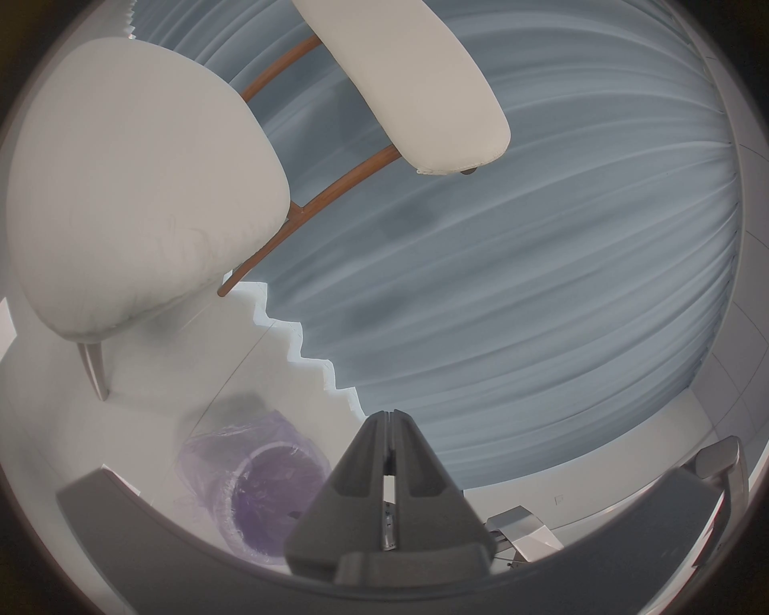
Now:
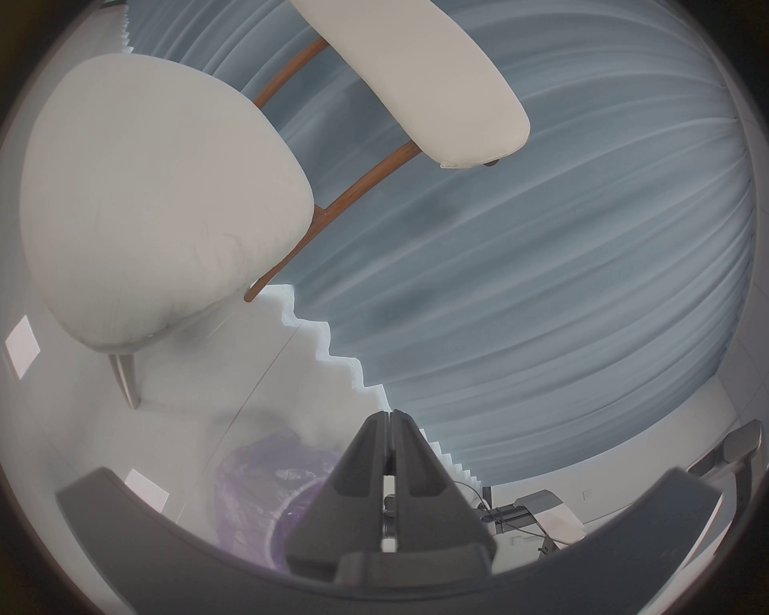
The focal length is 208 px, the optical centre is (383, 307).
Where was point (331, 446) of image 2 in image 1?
[300, 447]
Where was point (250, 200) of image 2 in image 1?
[222, 194]
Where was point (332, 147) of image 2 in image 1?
[316, 145]
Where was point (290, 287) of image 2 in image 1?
[263, 285]
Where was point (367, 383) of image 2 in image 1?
[338, 386]
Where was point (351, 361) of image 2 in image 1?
[323, 363]
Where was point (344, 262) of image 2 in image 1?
[320, 262]
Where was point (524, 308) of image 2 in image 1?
[497, 317]
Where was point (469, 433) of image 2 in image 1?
[441, 438]
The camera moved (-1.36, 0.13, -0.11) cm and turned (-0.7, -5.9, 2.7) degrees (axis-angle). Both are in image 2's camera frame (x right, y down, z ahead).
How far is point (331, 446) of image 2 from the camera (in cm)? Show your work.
Match in image 1: (300, 447)
Lens distortion: too large to triangulate
Depth by eye ≈ 60.3 cm
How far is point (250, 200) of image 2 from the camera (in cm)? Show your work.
Match in image 1: (222, 194)
Lens distortion: too large to triangulate
Depth by eye ≈ 17.1 cm
